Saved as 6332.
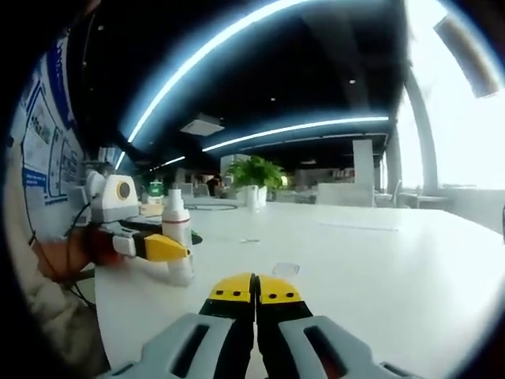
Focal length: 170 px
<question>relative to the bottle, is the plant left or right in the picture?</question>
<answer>Right</answer>
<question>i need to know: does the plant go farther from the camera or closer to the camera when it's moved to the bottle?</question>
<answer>Closer</answer>
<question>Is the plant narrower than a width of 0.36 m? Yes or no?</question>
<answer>Yes</answer>
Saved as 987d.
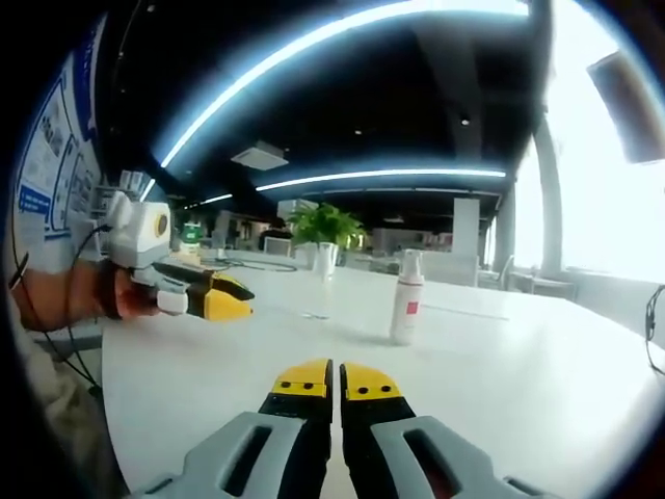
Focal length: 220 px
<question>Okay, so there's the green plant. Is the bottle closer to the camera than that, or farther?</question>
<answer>Closer</answer>
